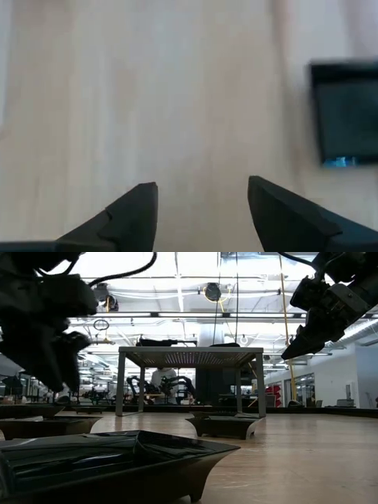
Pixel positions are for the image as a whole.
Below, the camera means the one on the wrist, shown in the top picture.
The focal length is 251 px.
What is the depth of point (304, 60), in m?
0.160
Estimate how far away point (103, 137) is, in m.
0.158
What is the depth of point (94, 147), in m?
0.157
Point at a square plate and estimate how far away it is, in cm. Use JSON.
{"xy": [365, 112], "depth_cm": 14.3}
